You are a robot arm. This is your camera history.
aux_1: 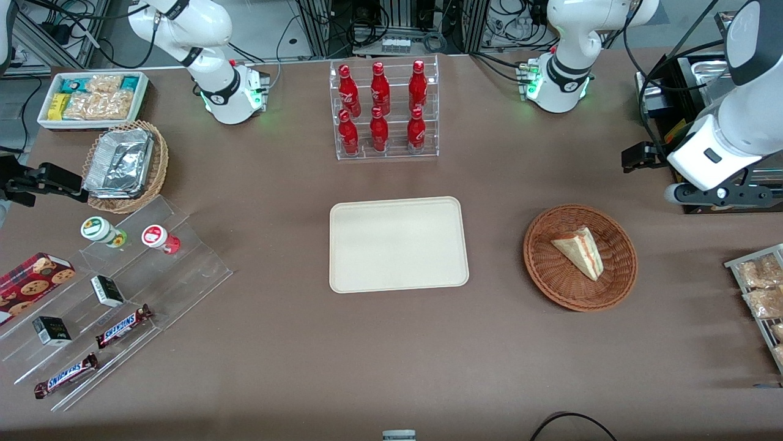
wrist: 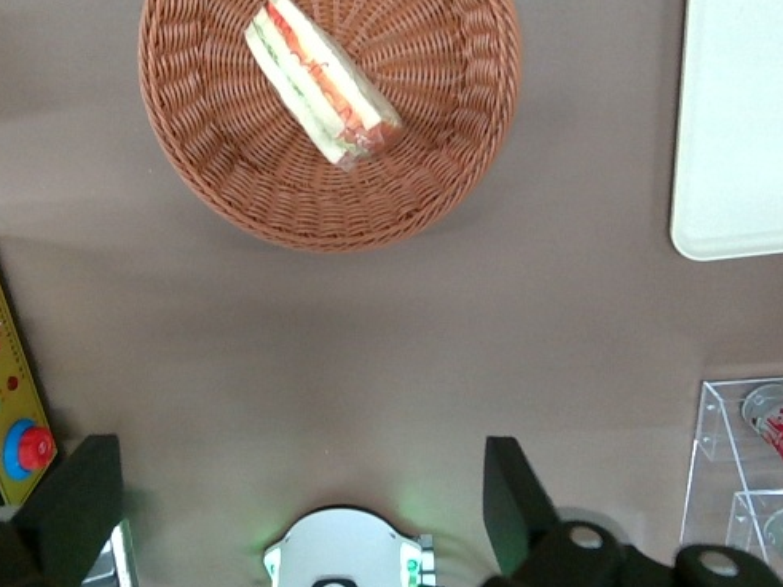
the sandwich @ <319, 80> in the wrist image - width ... 6 centimeters.
